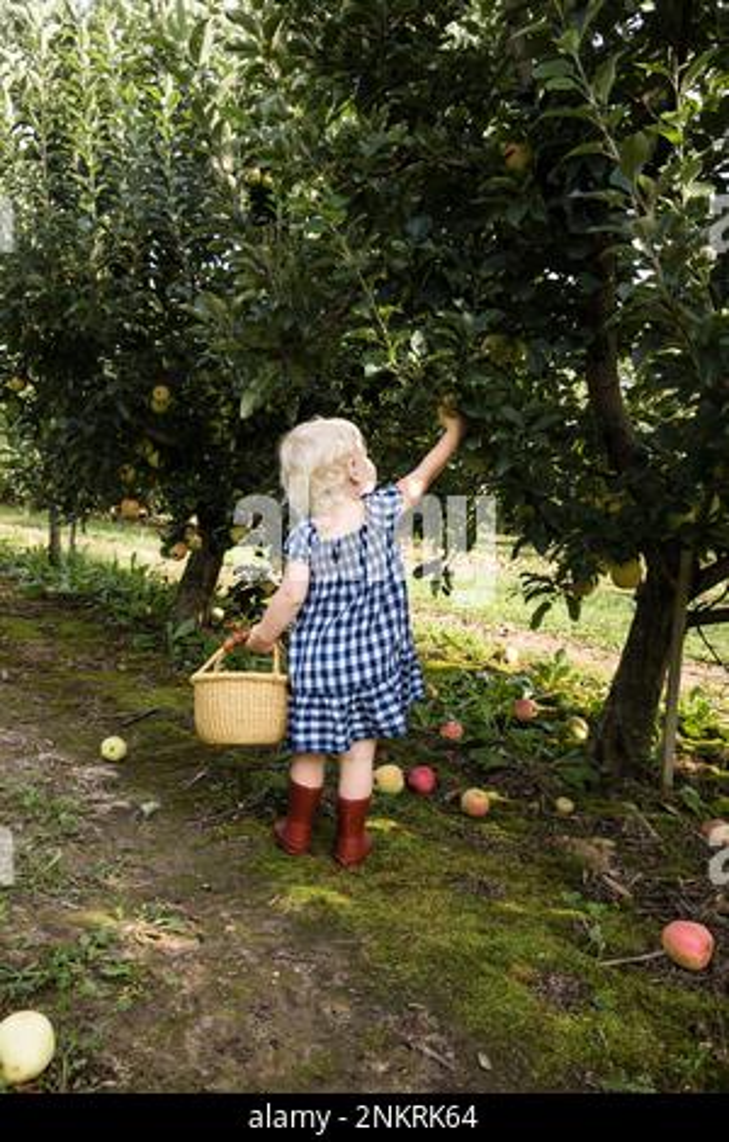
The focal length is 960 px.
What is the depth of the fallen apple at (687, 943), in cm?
233.8
